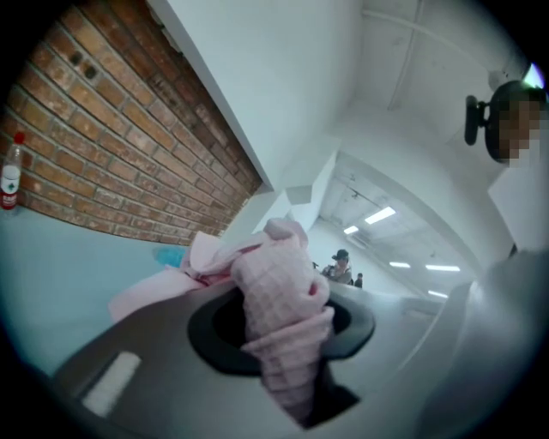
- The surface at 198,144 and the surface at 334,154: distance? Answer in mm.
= 1037
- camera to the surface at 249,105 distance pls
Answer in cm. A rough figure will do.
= 41
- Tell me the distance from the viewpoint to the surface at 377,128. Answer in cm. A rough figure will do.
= 105
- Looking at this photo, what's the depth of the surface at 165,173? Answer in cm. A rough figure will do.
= 42
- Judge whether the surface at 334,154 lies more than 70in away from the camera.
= No
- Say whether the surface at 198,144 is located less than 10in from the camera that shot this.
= No
